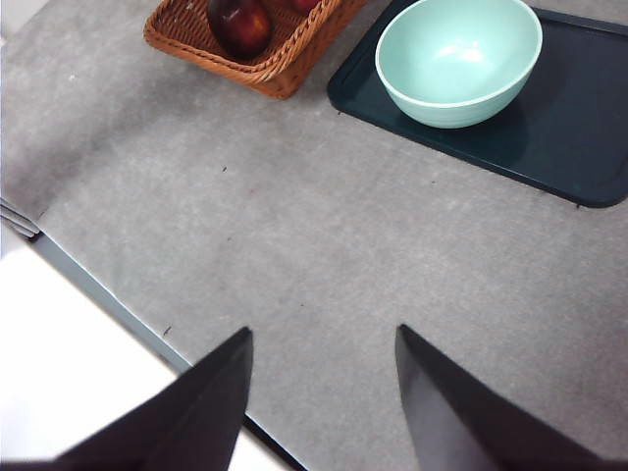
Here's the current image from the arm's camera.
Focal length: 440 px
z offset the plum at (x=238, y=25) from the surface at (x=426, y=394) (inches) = 13.6
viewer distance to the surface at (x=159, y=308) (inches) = 14.9
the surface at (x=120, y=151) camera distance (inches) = 18.9
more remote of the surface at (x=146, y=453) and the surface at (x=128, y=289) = surface at (x=128, y=289)
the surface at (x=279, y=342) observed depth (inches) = 13.2
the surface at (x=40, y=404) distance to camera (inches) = 14.6
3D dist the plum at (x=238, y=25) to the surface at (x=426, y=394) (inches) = 17.1
